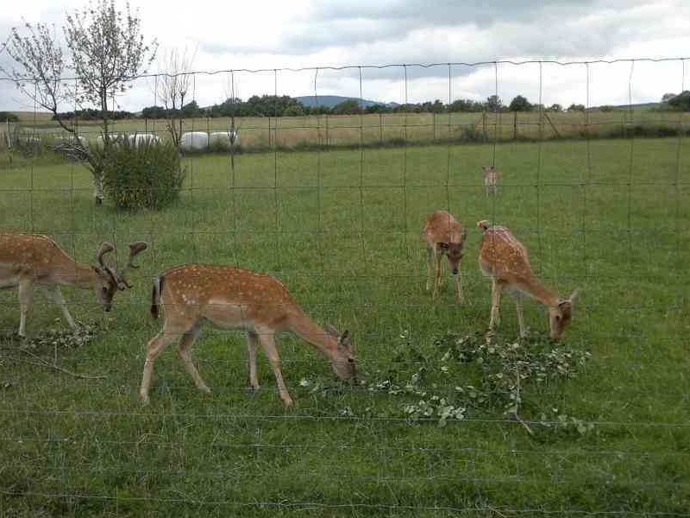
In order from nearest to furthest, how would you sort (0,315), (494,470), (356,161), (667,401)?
(494,470), (667,401), (0,315), (356,161)

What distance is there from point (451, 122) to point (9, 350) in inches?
198

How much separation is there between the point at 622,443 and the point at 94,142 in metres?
19.6

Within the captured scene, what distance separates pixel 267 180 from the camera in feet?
61.9

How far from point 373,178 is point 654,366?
1350 cm

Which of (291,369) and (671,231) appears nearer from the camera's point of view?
(291,369)

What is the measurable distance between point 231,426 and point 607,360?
344 centimetres

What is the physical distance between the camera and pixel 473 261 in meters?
11.3

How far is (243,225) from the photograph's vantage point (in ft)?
42.8

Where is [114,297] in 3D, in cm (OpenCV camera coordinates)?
(-298, 50, 949)

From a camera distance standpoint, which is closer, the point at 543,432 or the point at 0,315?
the point at 543,432

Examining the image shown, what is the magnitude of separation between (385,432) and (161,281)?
256 cm

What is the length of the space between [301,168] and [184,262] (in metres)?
9.02

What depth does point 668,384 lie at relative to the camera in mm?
5959

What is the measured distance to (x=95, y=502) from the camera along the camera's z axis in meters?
4.70

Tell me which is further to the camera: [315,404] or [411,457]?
[315,404]

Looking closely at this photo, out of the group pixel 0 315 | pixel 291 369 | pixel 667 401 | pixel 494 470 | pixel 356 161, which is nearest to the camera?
pixel 494 470

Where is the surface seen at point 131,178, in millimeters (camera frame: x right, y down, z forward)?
(-5102, -1930, 17534)

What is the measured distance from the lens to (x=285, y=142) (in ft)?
26.6

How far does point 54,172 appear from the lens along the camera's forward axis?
25273 mm

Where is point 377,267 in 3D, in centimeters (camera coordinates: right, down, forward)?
(45, 11, 1004)

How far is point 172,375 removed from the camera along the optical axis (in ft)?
22.5

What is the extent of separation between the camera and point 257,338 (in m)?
6.85
